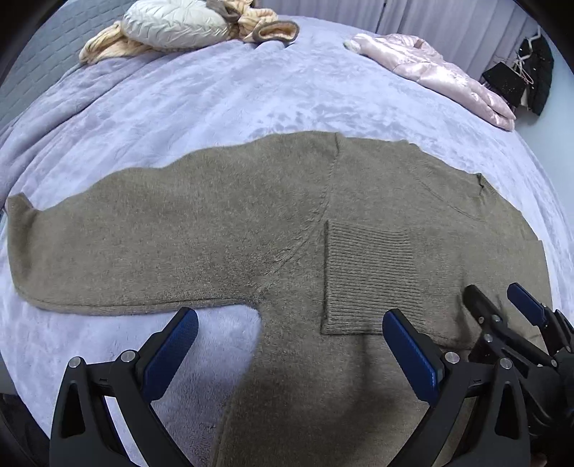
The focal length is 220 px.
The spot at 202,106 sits 22 cm from the camera.
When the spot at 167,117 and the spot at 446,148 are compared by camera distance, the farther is the spot at 446,148.
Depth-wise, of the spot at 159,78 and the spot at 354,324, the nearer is the spot at 354,324.
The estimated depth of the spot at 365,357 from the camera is 12 cm.
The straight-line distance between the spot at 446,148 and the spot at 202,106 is 35 cm.
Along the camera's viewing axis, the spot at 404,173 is 21 cm out.
